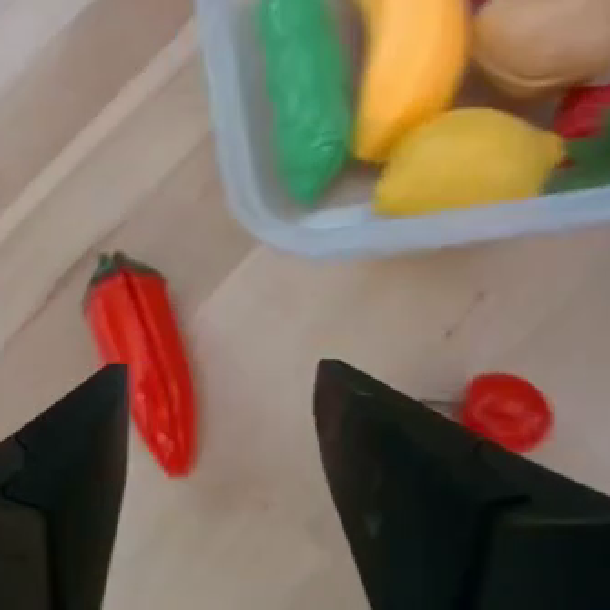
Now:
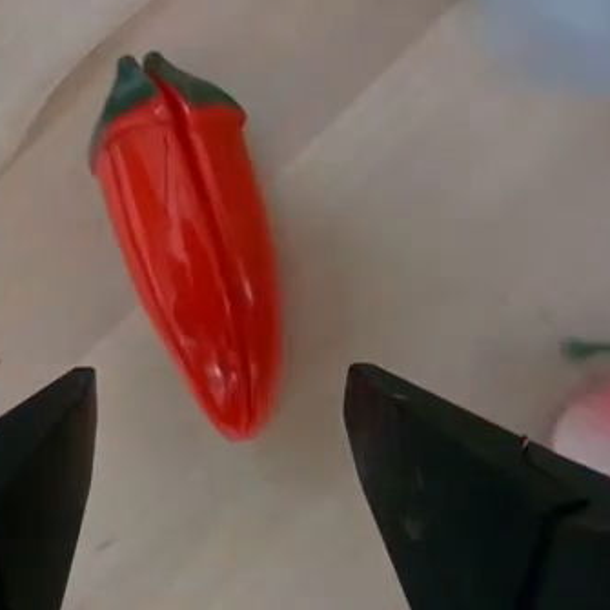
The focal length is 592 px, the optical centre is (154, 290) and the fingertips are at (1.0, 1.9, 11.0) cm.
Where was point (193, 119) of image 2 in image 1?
[138, 283]
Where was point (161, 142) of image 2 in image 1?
[121, 296]
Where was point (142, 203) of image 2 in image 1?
[113, 330]
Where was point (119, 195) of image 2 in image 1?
[100, 327]
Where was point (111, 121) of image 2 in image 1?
[95, 286]
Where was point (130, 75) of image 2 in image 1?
[105, 263]
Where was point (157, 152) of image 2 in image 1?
[119, 301]
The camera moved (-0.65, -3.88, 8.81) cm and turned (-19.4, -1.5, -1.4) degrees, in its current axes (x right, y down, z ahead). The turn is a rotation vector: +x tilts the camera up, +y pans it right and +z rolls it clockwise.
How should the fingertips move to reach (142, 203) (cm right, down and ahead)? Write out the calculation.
In image 1: (113, 330)
Lens distortion: small
With the camera's turn undone = (113, 330) rotated by (19.4, 1.5, 1.4) degrees = (129, 125)
Shift in y = 125 − 203 = -78 px
Pixels from centre = 125 − 290 = -165 px
Depth = (focal length × move down − pixels from centre × move ahead) ÷ shift = (592 × (-3.88) − (-165) × 8.81) ÷ (-78) = (-2296.96 − (-1453.65)) ÷ (-78) = -843.31 ÷ (-78) = 10.8 cm
Right of the camera = (x − centre x) × depth ÷ focal length = (142 − 154) × 10.8 ÷ 592 = -0.2 cm
Down from the camera = (y − centre y) × depth ÷ focal length = (203 − 290) × 10.8 ÷ 592 = -1.6 cm
From the fingertips = (right, down, depth) − fingertips = (-0.2, -1.6, 10.8) − (1.0, 1.9, 11.0) = (-1.2, -3.5, -0.2) cm
Would closing now pinch that exact spot? no
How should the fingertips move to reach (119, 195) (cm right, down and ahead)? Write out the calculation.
In image 1: (100, 327)
Lens distortion: small
With the camera's turn undone = (100, 327) rotated by (19.4, 1.5, 1.4) degrees = (116, 121)
Shift in y = 121 − 195 = -74 px
Pixels from centre = 121 − 290 = -169 px
Depth = (focal length × move down − pixels from centre × move ahead) ÷ shift = (592 × (-3.88) − (-169) × 8.81) ÷ (-74) = (-2296.96 − (-1488.89)) ÷ (-74) = -808.07 ÷ (-74) = 10.9 cm
Right of the camera = (x − centre x) × depth ÷ focal length = (119 − 154) × 10.9 ÷ 592 = -0.6 cm
Down from the camera = (y − centre y) × depth ÷ focal length = (195 − 290) × 10.9 ÷ 592 = -1.7 cm
From the fingertips = (right, down, depth) − fingertips = (-0.6, -1.7, 10.9) − (1.0, 1.9, 11.0) = (-1.6, -3.6, -0.1) cm
Would closing now pinch that exact spot? no
